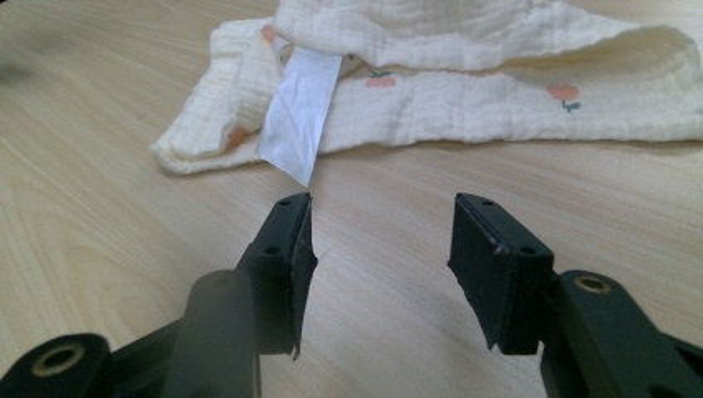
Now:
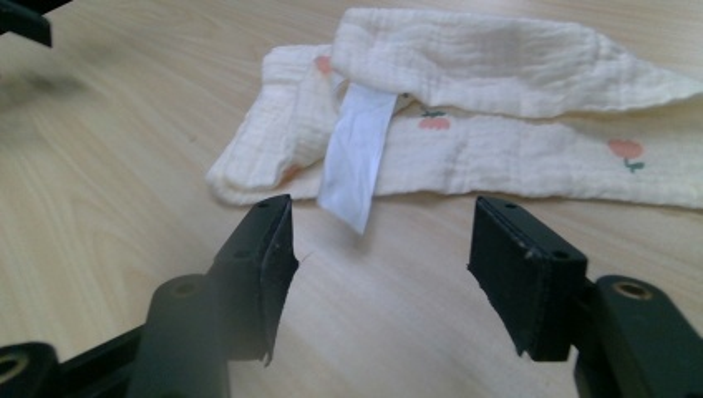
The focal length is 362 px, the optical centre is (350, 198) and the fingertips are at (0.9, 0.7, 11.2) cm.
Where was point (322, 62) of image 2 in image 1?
[268, 31]
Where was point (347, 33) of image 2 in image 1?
[290, 0]
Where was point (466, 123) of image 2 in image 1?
[412, 80]
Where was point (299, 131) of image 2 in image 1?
[242, 94]
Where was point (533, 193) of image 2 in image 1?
[475, 137]
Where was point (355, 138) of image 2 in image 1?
[300, 98]
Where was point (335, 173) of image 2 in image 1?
[277, 128]
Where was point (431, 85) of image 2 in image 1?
[377, 46]
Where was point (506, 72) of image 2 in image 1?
[448, 27]
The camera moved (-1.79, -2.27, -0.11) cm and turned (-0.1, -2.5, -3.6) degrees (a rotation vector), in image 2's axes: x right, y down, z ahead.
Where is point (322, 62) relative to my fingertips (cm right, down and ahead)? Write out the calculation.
In image 1: (268, 31)
Lens distortion: small
With the camera's turn undone = (268, 31) rotated by (0.1, 2.5, 3.6) degrees = (295, 27)
Disparity in y = 27 − 62 = -35 px
Pixels from centre = 27 − 198 = -171 px
Depth = (focal length × move down − pixels from centre × move ahead) / disparity = (362 × (-2.27) − (-171) × (-0.11)) / (-35) = (-821.74 − 18.81) / (-35) = -840.55 / (-35) = 24.0 cm
Right of the camera = (x − centre x) × depth / focal length = (322 − 350) × 24.0 / 362 = -1.9 cm
Down from the camera = (y − centre y) × depth / focal length = (62 − 198) × 24.0 / 362 = -9.0 cm
Offset = (right, down, depth) − fingertips = (-1.9, -9.0, 24.0) − (0.9, 0.7, 11.2) = (-2.8, -9.7, 12.8) cm
Would closing now pinch that exact spot? no
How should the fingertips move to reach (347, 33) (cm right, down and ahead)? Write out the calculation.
In image 1: (290, 0)
Lens distortion: small
With the camera's turn undone = (290, 0) rotated by (0.1, 2.5, 3.6) degrees = (319, -3)
Disparity in y = -3 − 33 = -36 px
Pixels from centre = -3 − 198 = -201 px
Depth = (focal length × move down − pixels from centre × move ahead) / disparity = (362 × (-2.27) − (-201) × (-0.11)) / (-36) = (-821.74 − 22.11) / (-36) = -843.85 / (-36) = 23.4 cm
Right of the camera = (x − centre x) × depth / focal length = (347 − 350) × 23.4 / 362 = -0.2 cm
Down from the camera = (y − centre y) × depth / focal length = (33 − 198) × 23.4 / 362 = -10.7 cm
Offset = (right, down, depth) − fingertips = (-0.2, -10.7, 23.4) − (0.9, 0.7, 11.2) = (-1.1, -11.4, 12.2) cm
Would closing now pinch that exact spot? no
